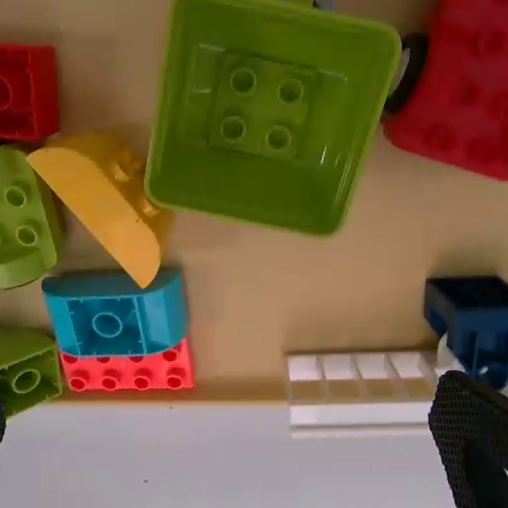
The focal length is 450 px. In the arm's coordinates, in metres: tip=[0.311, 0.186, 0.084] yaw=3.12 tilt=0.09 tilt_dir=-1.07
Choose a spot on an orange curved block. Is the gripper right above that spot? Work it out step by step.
Orange curved block: at (109, 202)
Going straight down, the gripper lands at: (229, 223)
Offset right in the picture ~ -0.042 m
Offset up in the picture ~ 0.018 m
Picture right, in the arm's axes = (cos(yaw), sin(yaw)) = (cos(3.12), sin(3.12)) = (-1.000, 0.022)
Picture up, in the arm's axes = (-sin(yaw), cos(yaw)) = (-0.022, -1.000)
Move = offset right * picture right + offset up * picture up = -0.042 * (-1.000, 0.022) + 0.018 * (-0.022, -1.000) = (0.042, -0.019) m
New position = tip + move = (0.311, 0.186) + (0.042, -0.019) = (0.353, 0.167) m
Distance to move = sqrt(0.042**2 + (-0.019)**2) = 0.046 m
Lined up (within 0.02 m)? 0.046 >= 0.02, so no
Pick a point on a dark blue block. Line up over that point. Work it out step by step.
Dark blue block: at (483, 324)
Going straight down, the gripper lands at: (229, 223)
Offset right in the picture ~ 0.099 m
Offset up in the picture ~ -0.029 m
Picture right, in the arm's axes = (cos(yaw), sin(yaw)) = (cos(3.12), sin(3.12)) = (-1.000, 0.022)
Picture up, in the arm's axes = (-sin(yaw), cos(yaw)) = (-0.022, -1.000)
Move = offset right * picture right + offset up * picture up = 0.099 * (-1.000, 0.022) + (-0.029) * (-0.022, -1.000) = (-0.098, 0.031) m
New position = tip + move = (0.311, 0.186) + (-0.098, 0.031) = (0.213, 0.217) m
Distance to move = sqrt((-0.098)**2 + 0.031**2) = 0.103 m
Lined up before the move (within 0.02 m)? 0.103 >= 0.02, so no
